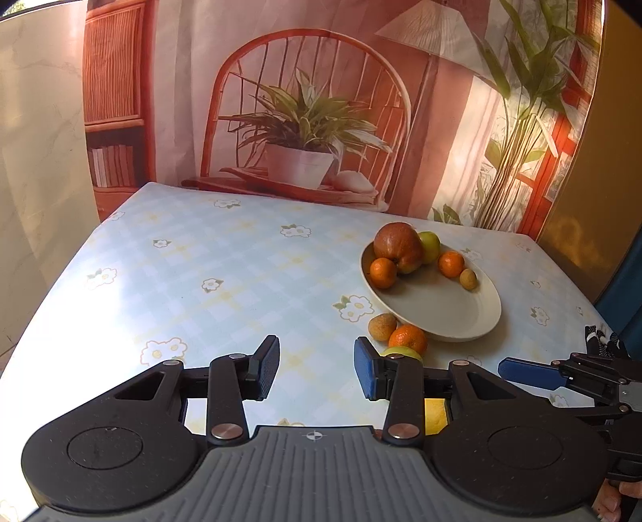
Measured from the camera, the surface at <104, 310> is 26 centimeters away.
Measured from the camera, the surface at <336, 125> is 54 centimeters away.
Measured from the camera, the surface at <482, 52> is 42 centimeters away.
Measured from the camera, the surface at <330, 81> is 48 centimeters away.
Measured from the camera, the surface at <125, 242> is 36 centimeters away.
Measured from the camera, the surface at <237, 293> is 32 centimeters away.
